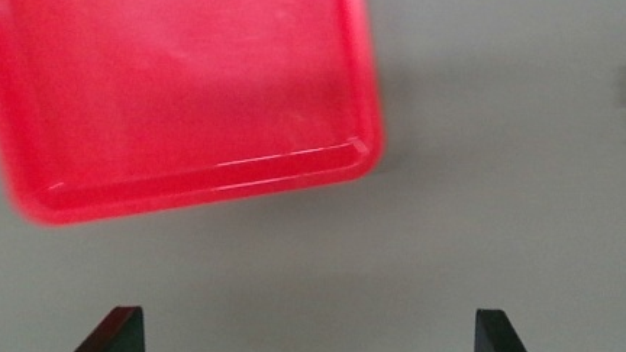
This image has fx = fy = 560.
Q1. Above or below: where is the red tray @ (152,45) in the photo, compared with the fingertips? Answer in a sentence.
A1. The red tray @ (152,45) appears above the fingertips in the photo.

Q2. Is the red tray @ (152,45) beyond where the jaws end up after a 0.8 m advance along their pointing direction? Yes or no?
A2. no

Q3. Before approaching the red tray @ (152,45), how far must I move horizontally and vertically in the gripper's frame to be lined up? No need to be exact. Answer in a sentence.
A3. It's 0.16 m left and 0.09 m up.

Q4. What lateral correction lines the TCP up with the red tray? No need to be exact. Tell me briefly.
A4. Estimate: 0.16 m left.

